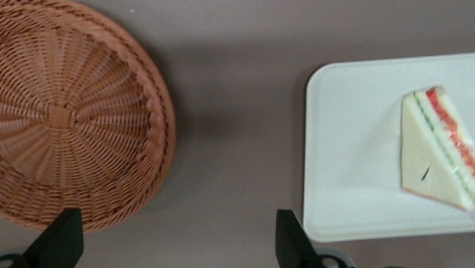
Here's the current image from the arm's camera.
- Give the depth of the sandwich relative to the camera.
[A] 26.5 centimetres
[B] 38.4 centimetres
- [B] 38.4 centimetres
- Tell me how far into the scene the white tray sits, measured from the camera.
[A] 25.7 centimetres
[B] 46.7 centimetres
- [B] 46.7 centimetres
